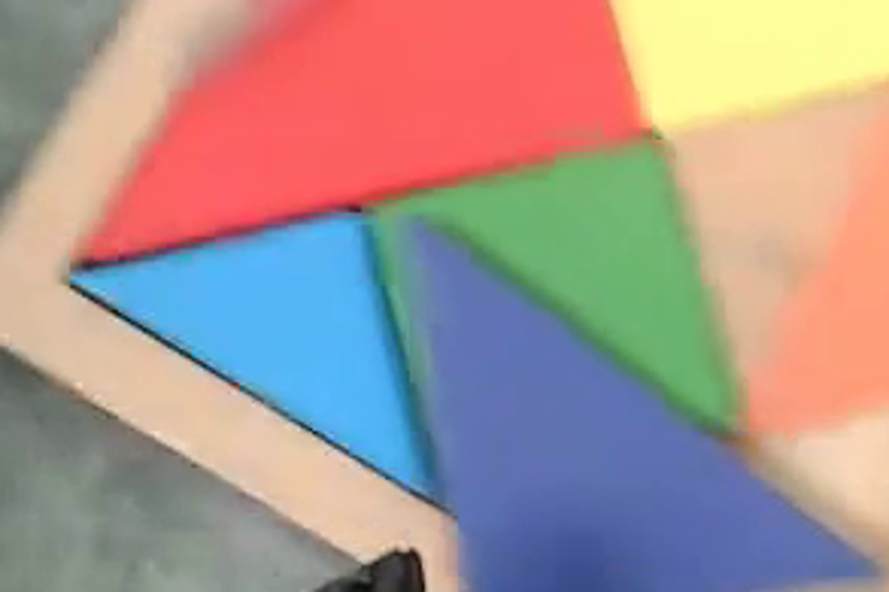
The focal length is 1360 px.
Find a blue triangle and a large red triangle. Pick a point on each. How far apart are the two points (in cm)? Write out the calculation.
Blue triangle: pixel (280, 308), depth ≈ 16.0 cm
Large red triangle: pixel (450, 50), depth ≈ 16.4 cm
Gap across the image ≈ 3.7 cm
Depth gap = 16.4 - 16.0 = 0.4 cm
Straight-line distance = √(gap across the image² + depth gap²) = √(3.7² + 0.4²) = 3.7 cm
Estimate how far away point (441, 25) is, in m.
0.164
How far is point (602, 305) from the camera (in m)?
0.162
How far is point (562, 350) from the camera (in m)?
0.159
